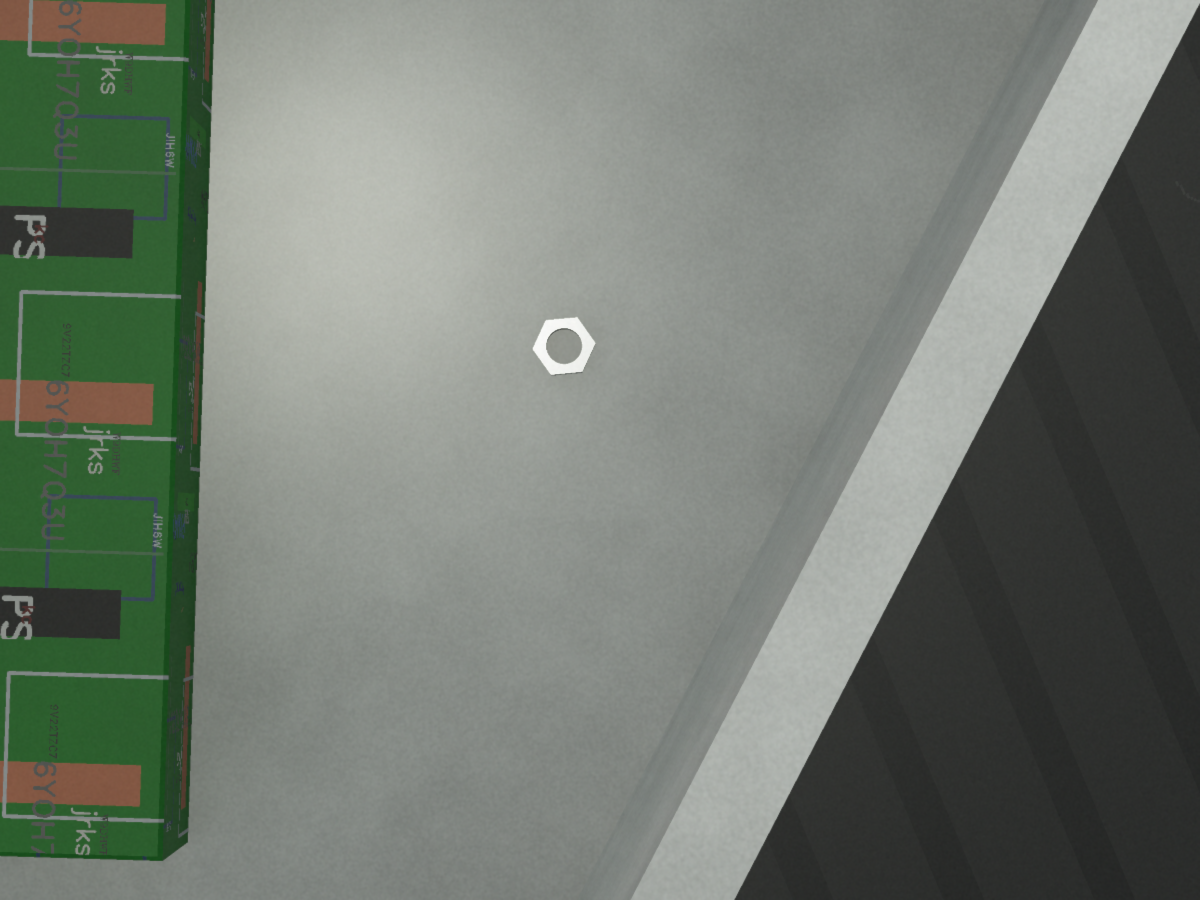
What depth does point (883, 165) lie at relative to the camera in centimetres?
67.5

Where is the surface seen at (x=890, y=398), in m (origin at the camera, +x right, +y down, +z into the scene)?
(0.039, -0.007, 0.508)

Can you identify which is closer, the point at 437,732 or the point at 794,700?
the point at 794,700

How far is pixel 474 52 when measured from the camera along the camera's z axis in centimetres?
67.5

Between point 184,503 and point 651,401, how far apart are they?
86 millimetres

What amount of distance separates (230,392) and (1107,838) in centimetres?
17.6

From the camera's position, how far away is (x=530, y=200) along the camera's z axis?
67.5 centimetres

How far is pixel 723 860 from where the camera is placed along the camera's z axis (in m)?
0.505

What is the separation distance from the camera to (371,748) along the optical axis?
2.207ft

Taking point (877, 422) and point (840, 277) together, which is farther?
point (840, 277)

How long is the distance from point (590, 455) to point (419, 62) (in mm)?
77

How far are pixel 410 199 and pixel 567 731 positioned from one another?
0.324 feet

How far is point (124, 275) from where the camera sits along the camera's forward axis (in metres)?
0.634

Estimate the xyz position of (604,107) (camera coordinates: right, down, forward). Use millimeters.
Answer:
(1, -61, 675)

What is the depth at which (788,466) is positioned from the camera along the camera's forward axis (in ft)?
2.210

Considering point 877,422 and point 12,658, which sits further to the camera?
point 12,658

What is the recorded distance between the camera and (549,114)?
2.215 feet
